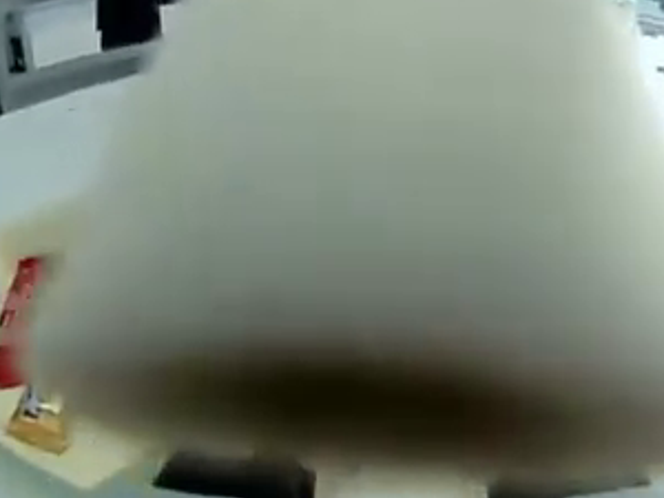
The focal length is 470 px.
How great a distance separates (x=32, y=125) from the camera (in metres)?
0.561

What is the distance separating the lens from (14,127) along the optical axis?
0.559m

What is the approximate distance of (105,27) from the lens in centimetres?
186.3

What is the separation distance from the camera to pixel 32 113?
61.8 centimetres

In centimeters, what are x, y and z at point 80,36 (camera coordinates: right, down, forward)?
(-110.6, -83.9, 163.1)

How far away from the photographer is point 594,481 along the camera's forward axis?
0.188 feet

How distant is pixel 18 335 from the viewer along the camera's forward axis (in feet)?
0.563

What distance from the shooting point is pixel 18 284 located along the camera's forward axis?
0.664 feet

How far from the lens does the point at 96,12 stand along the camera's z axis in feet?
5.471

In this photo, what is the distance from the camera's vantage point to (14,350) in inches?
6.51
